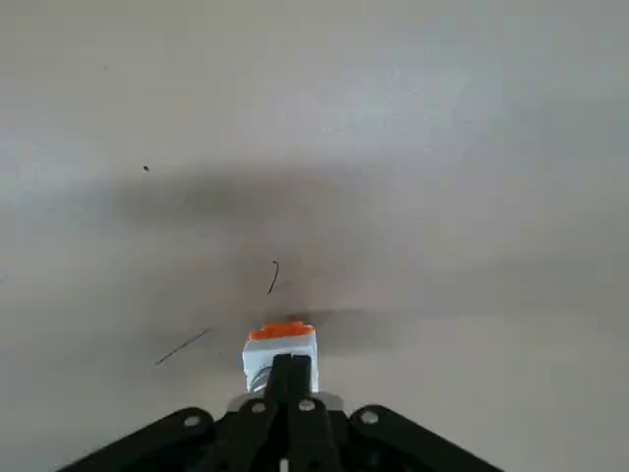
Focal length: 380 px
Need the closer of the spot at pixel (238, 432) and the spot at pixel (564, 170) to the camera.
The spot at pixel (238, 432).
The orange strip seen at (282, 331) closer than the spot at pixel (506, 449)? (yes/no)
Yes.
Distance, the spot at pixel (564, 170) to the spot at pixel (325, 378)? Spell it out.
Eight inches.
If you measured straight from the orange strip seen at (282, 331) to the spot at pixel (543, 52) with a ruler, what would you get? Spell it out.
Eight inches.
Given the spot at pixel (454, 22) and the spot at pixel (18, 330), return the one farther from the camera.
The spot at pixel (18, 330).
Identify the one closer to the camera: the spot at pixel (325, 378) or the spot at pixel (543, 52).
The spot at pixel (543, 52).
